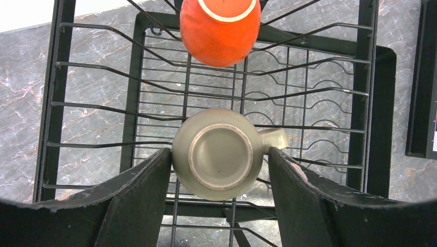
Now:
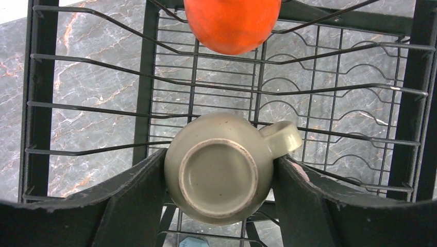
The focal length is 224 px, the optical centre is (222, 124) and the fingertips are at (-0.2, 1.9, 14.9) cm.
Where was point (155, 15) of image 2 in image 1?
[142, 34]
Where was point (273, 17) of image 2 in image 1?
[254, 37]
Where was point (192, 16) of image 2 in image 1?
[188, 34]
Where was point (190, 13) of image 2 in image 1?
[187, 32]
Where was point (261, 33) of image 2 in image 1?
[244, 50]
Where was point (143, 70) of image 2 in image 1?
[130, 83]
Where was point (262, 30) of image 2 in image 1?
[245, 47]
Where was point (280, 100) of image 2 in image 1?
[257, 112]
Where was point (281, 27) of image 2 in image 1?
[256, 46]
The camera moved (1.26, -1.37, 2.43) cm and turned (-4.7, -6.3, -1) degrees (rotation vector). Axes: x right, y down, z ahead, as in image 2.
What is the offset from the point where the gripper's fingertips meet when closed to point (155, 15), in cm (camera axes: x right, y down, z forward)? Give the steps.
In image 1: (142, 34)
Lens distortion: small
Without the rotation = (142, 34) rotated by (4.7, 6.3, 1) degrees = (168, 14)
Shift in x = 168 - 155 = 13 px
Pixels from centre = 168 - 222 = -54 px
Depth = (focal length * move right - pixels from centre * move ahead) / shift = (224 * 1.26 - (-54) * 2.43) / 13 = (282.24 - (-131.22)) / 13 = 413.46 / 13 = 31.8 cm
Right of the camera = (x - centre x) * depth / focal length = (155 - 222) * 31.8 / 224 = -9.5 cm
Down from the camera = (y - centre y) * depth / focal length = (15 - 124) * 31.8 / 224 = -15.5 cm
From the fingertips = (right, down, depth) - fingertips = (-9.5, -15.5, 31.8) - (-0.2, 1.9, 14.9) = (-9.3, -17.4, 16.9) cm
Between the fingers? no
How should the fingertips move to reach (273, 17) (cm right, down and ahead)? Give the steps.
In image 1: (254, 37)
Lens distortion: small
Without the rotation = (254, 37) rotated by (4.7, 6.3, 1) degrees = (283, 14)
Shift in x = 283 - 273 = 10 px
Pixels from centre = 283 - 222 = 61 px
Depth = (focal length * move right - pixels from centre * move ahead) / shift = (224 * 1.26 - 61 * 2.43) / 10 = (282.24 - 148.23) / 10 = 134.01 / 10 = 13.4 cm
Right of the camera = (x - centre x) * depth / focal length = (273 - 222) * 13.4 / 224 = 3.1 cm
Down from the camera = (y - centre y) * depth / focal length = (17 - 124) * 13.4 / 224 = -6.4 cm
From the fingertips = (right, down, depth) - fingertips = (3.1, -6.4, 13.4) - (-0.2, 1.9, 14.9) = (3.3, -8.3, -1.5) cm
Between the fingers? no
